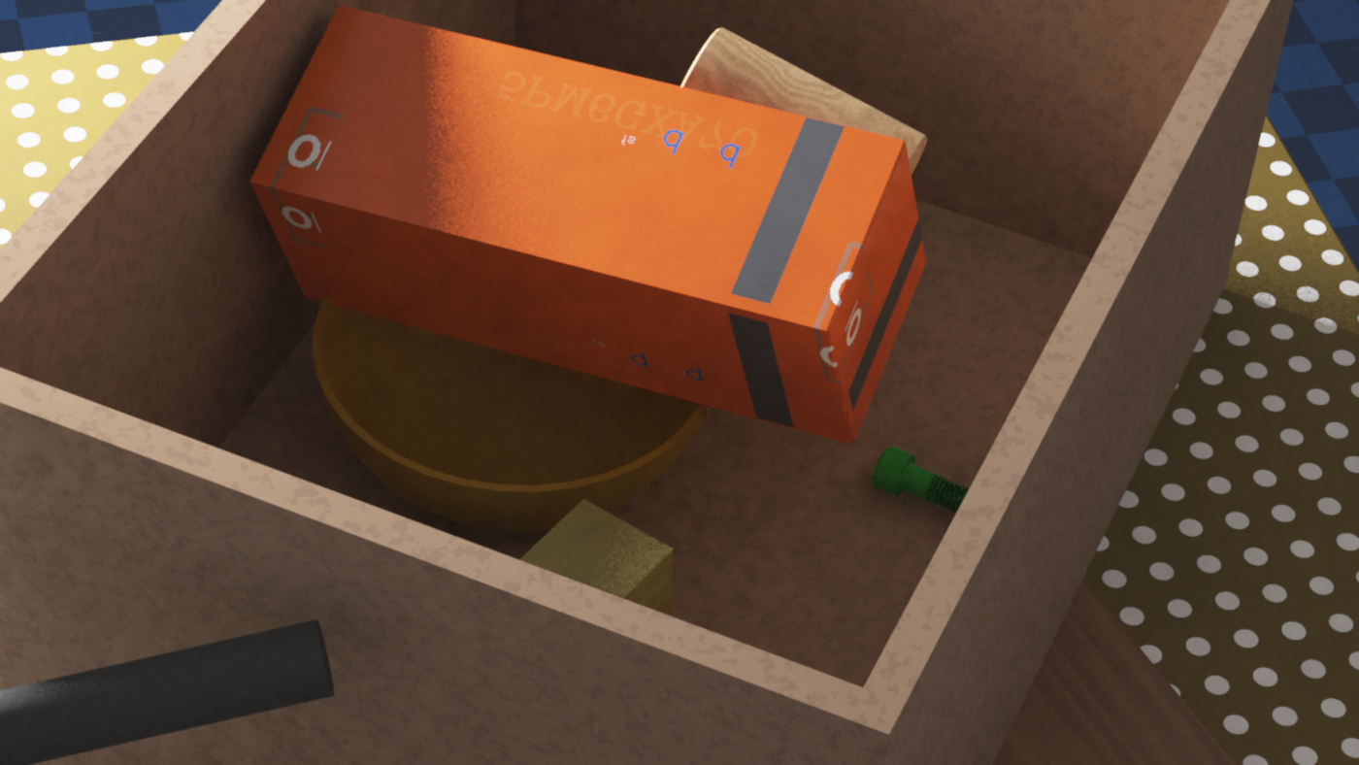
Input: How far is the bolt at (915, 480) from where the picture was taken?
A) 213 cm
B) 118 cm
C) 384 cm
D) 692 cm
Output: B
Input: Distance between the bolt at (915, 480) and the box at (596, 220) please
A) 17 cm
B) 10 cm
Output: A
Input: Give me the range from the camera to the box at (596, 220).
A) 108 cm
B) 178 cm
Output: A
